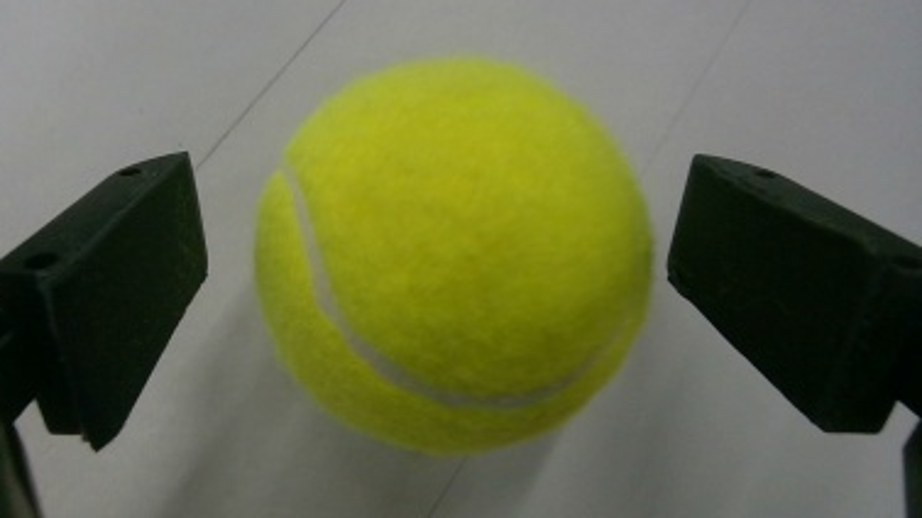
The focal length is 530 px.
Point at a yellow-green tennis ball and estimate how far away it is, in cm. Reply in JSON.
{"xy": [456, 240], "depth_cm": 6.3}
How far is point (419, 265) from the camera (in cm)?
6.3
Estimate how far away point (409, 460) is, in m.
0.117
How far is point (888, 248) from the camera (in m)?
0.061
